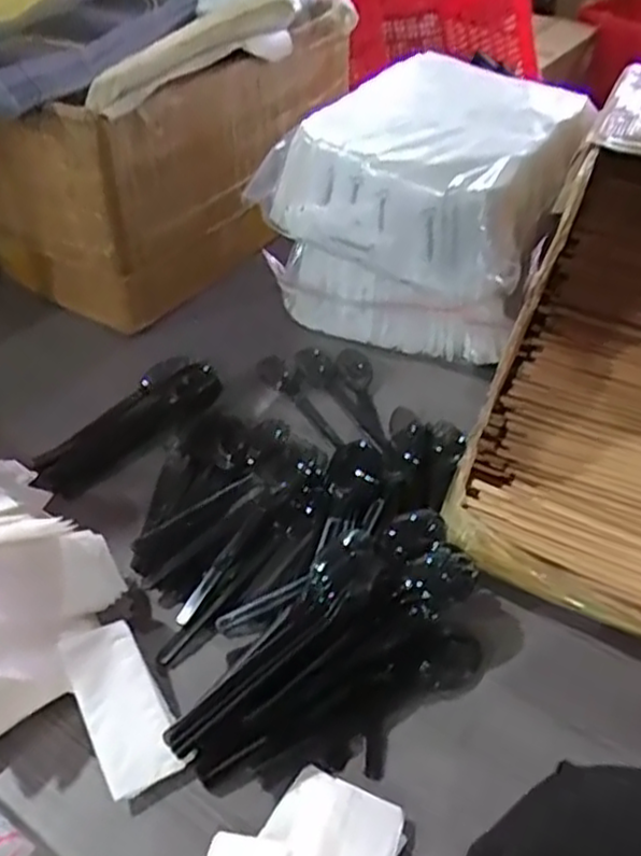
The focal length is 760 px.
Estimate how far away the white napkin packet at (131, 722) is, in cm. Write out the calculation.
Opposite edges: (80, 620), (145, 791)
Real size ≈ 11.0 cm
Size in the image = √((145 − 80)² + (791 − 620)²) = 183 px
Distance = focal length × real size / size in the image = 760 × 11.0 / 183 = 45.7 cm
